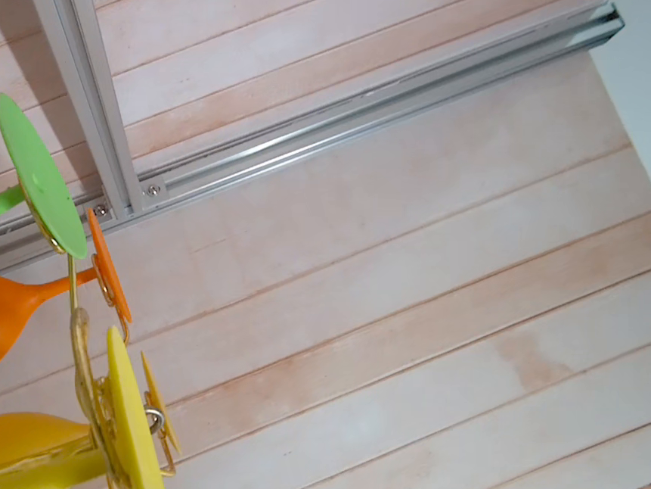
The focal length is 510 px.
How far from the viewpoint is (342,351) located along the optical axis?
0.574 m

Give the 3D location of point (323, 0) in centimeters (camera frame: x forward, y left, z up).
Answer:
(45.0, 0.8, 18.3)

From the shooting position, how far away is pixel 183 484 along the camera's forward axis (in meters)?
0.493

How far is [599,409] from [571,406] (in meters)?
0.028

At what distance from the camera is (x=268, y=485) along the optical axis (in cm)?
51.8

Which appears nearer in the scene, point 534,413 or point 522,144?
point 534,413

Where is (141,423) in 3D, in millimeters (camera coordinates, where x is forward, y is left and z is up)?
(138, 54, -50)

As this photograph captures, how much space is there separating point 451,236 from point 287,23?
30.0 centimetres

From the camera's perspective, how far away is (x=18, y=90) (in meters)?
0.339

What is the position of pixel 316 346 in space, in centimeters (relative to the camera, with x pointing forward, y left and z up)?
(56.8, 1.4, -10.5)

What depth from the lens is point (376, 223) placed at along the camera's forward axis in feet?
2.030

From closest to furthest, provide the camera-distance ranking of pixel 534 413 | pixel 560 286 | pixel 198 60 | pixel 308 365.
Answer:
1. pixel 198 60
2. pixel 308 365
3. pixel 534 413
4. pixel 560 286

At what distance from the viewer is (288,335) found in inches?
22.12

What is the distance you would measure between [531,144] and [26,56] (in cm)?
56.0

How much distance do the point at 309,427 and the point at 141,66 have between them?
37.1 cm

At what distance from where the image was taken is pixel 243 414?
1.733ft

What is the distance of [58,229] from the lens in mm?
194

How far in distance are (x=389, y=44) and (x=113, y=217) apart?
12.60 inches

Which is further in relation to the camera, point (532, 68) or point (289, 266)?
point (532, 68)

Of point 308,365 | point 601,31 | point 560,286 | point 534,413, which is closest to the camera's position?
point 308,365

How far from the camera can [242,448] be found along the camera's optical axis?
51.9 centimetres

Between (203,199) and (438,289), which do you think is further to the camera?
(438,289)

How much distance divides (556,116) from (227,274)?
41.6 centimetres
